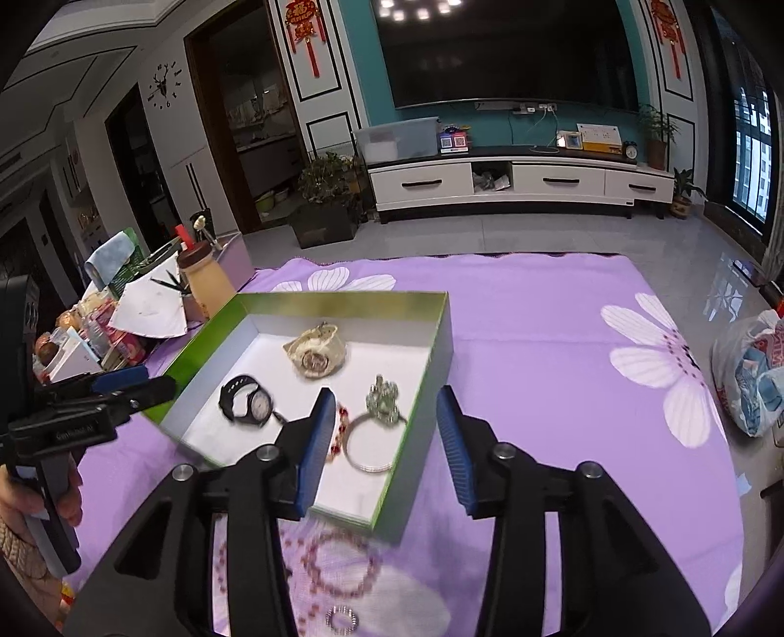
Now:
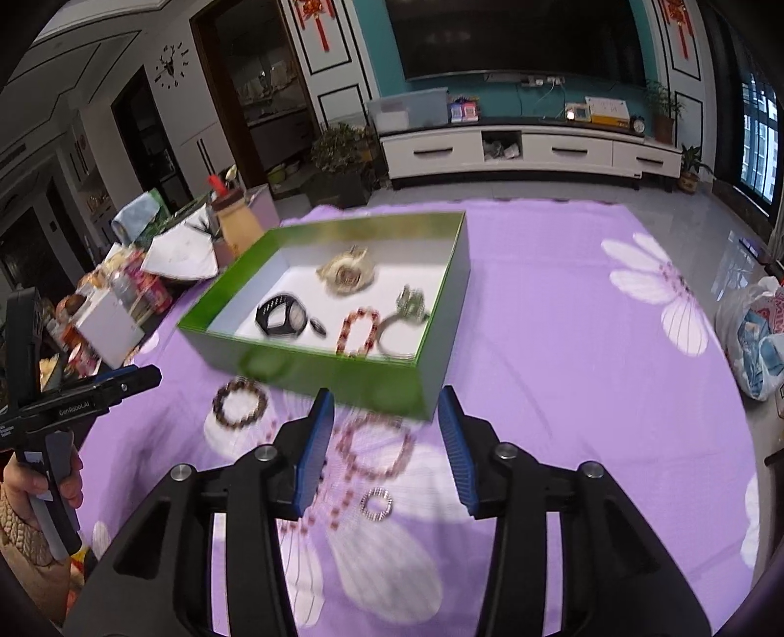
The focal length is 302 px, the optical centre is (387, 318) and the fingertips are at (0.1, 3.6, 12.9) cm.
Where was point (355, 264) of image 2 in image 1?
[323, 348]
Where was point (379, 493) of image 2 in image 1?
[344, 610]
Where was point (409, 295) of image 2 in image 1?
[382, 390]
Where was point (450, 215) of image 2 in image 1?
[431, 295]
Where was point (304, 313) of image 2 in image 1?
[268, 400]
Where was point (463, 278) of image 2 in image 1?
[445, 363]
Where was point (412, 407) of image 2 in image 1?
[381, 525]
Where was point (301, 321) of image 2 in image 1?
[265, 410]
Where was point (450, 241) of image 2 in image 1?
[431, 325]
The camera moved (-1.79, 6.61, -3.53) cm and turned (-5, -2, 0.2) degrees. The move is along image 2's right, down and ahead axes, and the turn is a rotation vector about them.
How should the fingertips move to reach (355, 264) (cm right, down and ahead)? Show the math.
In image 1: (323, 348)
Lens distortion: small
Without the rotation = (323, 348) rotated by (5, 2, -0.2) degrees = (334, 322)
Disparity in y = 322 - 264 = 58 px
Pixels from centre = 322 - 318 = 4 px
Depth = (focal length * move down - pixels from centre * move ahead) / disparity = (302 * 6.61 - 4 * (-3.53)) / 58 = (1996.22 - (-14.12)) / 58 = 2010.34 / 58 = 34.7 cm
Right of the camera = (x - centre x) * depth / focal length = (355 - 387) * 34.7 / 302 = -3.7 cm
Down from the camera = (y - centre y) * depth / focal length = (264 - 318) * 34.7 / 302 = -6.2 cm
Offset = (right, down, depth) - fingertips = (-3.7, -6.2, 34.7) - (0.1, 3.6, 12.9) = (-3.8, -9.8, 21.8) cm
Would closing now pinch that exact spot? no
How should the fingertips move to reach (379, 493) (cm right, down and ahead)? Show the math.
In image 1: (344, 610)
Lens distortion: too large to triangulate
Depth ≈ 18.4 cm
Right of the camera ≈ -0.5 cm
Down from the camera ≈ 12.1 cm
Offset = (right, down, depth) - fingertips = (-0.5, 12.1, 18.4) - (0.1, 3.6, 12.9) = (-0.6, 8.5, 5.5) cm
Would closing now pinch that exact spot? no
